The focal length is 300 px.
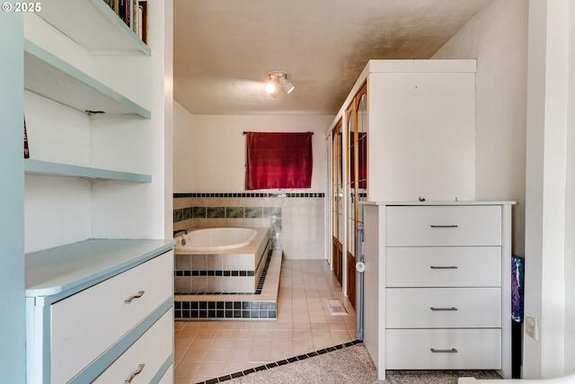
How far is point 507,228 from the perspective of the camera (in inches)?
62.0

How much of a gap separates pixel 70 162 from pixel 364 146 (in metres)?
1.82

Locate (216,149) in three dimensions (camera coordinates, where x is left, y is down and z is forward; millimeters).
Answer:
(1079, -646, 4531)

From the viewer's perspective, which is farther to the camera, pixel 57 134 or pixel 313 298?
pixel 313 298

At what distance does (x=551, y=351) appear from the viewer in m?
1.33

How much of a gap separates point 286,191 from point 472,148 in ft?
9.20

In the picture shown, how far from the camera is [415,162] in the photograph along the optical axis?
204 centimetres

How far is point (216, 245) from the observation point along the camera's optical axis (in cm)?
421

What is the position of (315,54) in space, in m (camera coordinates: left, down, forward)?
(-0.24, -1.16, 2.51)

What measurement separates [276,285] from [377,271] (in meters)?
1.35

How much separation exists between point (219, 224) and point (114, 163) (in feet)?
10.1

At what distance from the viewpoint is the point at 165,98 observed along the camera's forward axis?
1463mm

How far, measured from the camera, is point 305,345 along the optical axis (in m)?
1.98

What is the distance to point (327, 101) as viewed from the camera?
152 inches

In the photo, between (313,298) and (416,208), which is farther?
(313,298)

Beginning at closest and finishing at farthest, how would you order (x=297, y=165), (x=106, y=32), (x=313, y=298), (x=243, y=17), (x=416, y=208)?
(x=106, y=32), (x=416, y=208), (x=243, y=17), (x=313, y=298), (x=297, y=165)

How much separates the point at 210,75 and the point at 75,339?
275cm

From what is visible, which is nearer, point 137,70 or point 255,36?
point 137,70

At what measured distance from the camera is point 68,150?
52.2 inches

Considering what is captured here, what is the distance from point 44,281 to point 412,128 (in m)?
2.07

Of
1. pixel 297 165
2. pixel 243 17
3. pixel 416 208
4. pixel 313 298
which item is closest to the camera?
pixel 416 208

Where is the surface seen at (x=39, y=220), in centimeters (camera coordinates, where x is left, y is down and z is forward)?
(97, 11, 115)

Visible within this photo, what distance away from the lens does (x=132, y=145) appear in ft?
4.78
